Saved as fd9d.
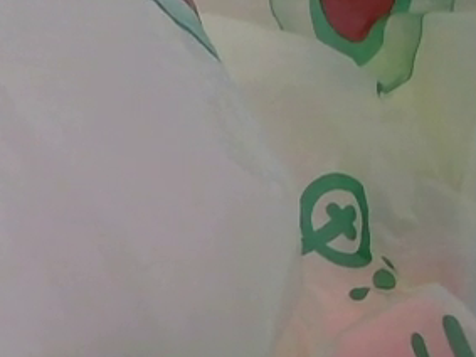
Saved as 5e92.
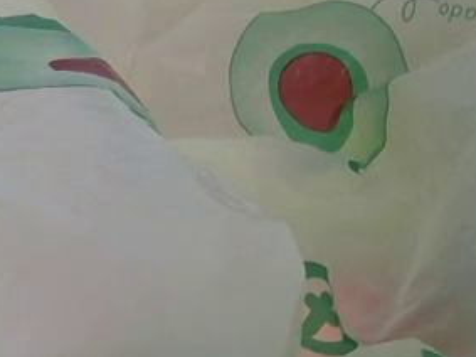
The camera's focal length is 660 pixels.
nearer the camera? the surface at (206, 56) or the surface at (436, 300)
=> the surface at (436, 300)
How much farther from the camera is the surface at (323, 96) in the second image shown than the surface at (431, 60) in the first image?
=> 3.6 centimeters
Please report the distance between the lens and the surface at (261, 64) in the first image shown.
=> approximately 24.1 centimeters
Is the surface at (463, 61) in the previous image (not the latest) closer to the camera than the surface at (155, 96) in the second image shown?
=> yes
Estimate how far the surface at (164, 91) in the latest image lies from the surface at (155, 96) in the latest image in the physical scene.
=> approximately 0.5 centimeters
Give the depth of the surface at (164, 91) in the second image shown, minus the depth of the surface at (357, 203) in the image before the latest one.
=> 8.3 centimeters
